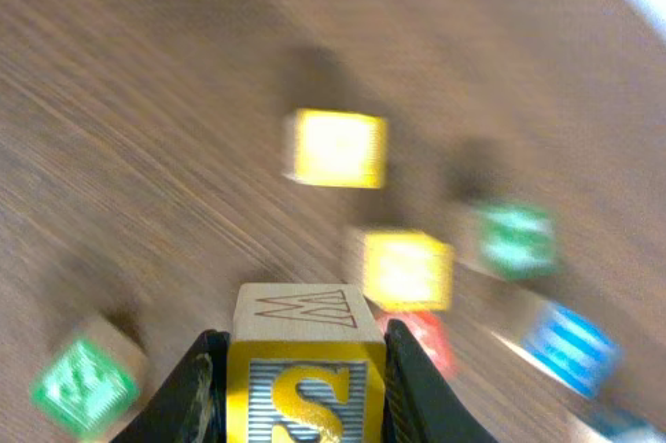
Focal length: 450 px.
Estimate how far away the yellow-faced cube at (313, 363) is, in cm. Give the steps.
True size ≈ 2.8 cm
Edge pixels: (228, 363), (383, 363)
Apparent size = 383 - 228 = 155 px
Distance from the camera = focal length * true size / apparent size = 450 * 2.8 / 155 = 8.1 cm
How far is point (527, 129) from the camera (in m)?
0.24
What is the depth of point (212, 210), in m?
0.21
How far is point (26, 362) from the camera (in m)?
0.20
